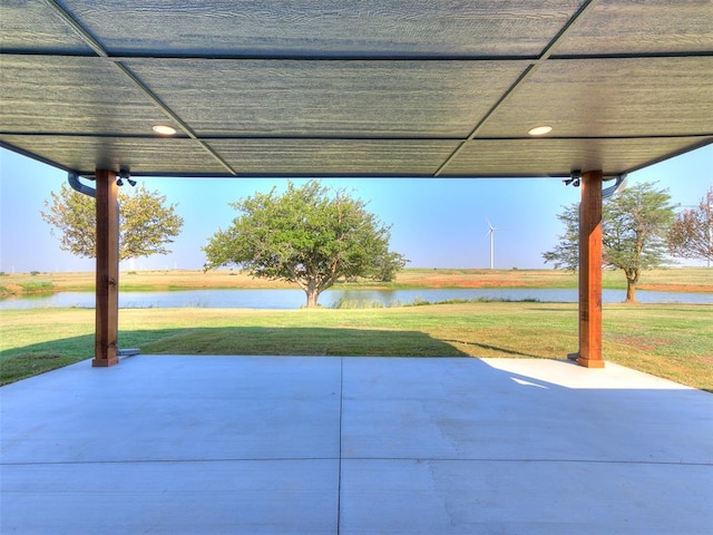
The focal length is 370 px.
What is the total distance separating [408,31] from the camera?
6.70 ft

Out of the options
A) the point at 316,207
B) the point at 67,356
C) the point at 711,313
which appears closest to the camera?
the point at 67,356

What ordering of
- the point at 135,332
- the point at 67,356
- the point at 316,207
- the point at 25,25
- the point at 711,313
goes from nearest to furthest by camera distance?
1. the point at 25,25
2. the point at 67,356
3. the point at 135,332
4. the point at 711,313
5. the point at 316,207

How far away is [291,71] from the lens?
8.11 ft

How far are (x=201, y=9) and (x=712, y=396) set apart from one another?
18.0 feet

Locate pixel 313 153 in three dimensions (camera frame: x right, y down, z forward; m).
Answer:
(-0.48, -1.28, 4.21)

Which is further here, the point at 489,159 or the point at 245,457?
the point at 489,159

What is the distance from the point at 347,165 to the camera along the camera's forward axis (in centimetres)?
473

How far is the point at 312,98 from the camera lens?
113 inches

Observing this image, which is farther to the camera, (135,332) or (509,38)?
(135,332)

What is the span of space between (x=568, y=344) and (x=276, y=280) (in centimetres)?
1375

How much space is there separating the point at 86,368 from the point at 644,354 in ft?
30.1

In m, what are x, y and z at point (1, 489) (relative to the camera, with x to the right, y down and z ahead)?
(-2.00, 1.25, 2.12)

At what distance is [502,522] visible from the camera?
185cm

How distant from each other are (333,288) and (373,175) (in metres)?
15.2

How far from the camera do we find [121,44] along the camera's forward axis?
7.08ft

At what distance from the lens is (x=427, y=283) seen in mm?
25469

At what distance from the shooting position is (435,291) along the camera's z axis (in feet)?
71.2

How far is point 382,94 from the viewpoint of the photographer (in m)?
2.80

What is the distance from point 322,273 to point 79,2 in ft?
53.3

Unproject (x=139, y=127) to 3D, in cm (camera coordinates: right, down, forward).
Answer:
(-201, -130, 348)

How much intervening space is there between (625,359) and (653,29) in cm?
610

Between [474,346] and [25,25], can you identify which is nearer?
[25,25]
